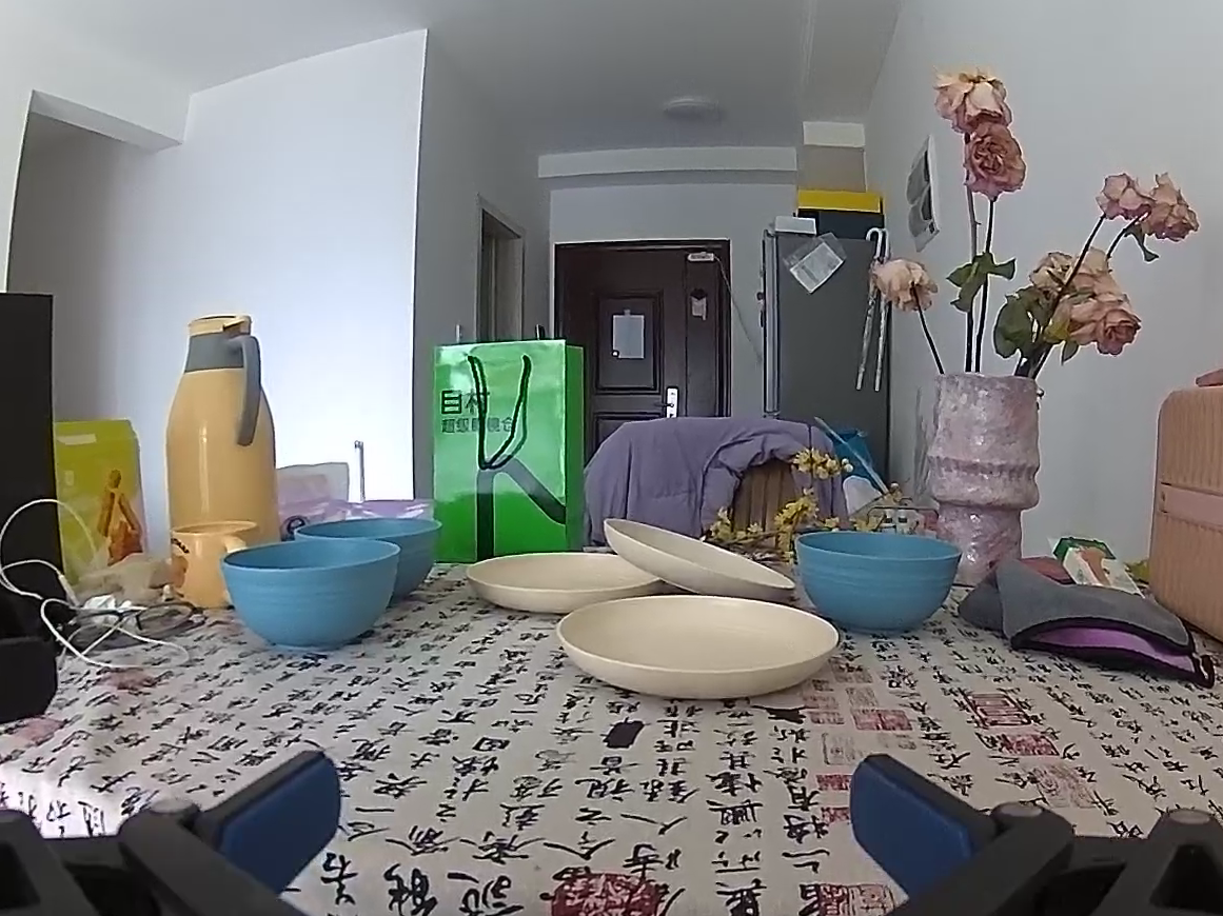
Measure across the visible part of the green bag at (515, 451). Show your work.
Actual size ≈ 18.1 cm
Edges: (433, 451), (583, 451)
Apparent size = 583 − 433 = 150 px
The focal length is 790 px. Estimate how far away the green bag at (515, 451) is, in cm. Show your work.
Distance from the camera = focal length × actual size ÷ apparent size = 790 × 18.1 ÷ 150 = 95.3 cm
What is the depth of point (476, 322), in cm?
375.3
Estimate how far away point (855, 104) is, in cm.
319.9
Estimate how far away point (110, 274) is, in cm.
319.0
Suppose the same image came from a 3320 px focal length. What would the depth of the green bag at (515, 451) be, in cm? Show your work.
Distance from the camera = focal length × actual size ÷ apparent size = 3320 × 18.1 ÷ 150 = 400.6 cm
